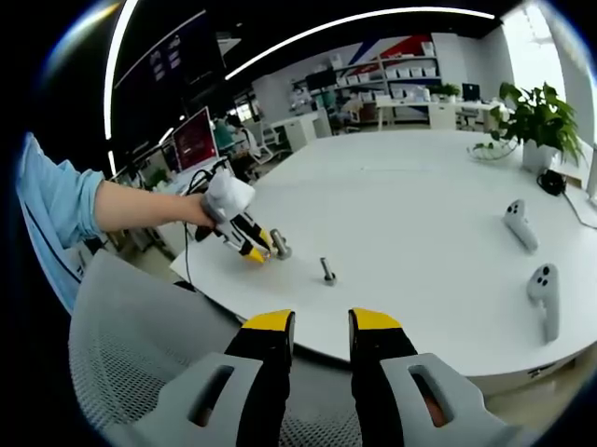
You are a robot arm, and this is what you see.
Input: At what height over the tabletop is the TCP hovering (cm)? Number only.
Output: 15.7
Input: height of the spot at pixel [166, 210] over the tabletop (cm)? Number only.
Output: 21.1
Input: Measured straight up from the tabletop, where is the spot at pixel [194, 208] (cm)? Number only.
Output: 18.3
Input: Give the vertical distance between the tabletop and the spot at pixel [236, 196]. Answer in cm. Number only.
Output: 17.6
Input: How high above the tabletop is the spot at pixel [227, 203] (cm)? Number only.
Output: 17.3
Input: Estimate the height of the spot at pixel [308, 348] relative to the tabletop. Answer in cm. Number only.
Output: 0.0
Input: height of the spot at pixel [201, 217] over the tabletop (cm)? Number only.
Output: 16.2
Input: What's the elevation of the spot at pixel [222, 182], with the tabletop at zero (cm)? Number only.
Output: 20.7
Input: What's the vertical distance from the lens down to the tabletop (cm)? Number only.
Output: 27.4
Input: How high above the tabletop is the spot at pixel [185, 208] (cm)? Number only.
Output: 19.3
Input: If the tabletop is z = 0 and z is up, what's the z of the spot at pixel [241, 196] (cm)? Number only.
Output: 17.1
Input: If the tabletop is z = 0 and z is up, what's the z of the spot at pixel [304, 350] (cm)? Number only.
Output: 0.0
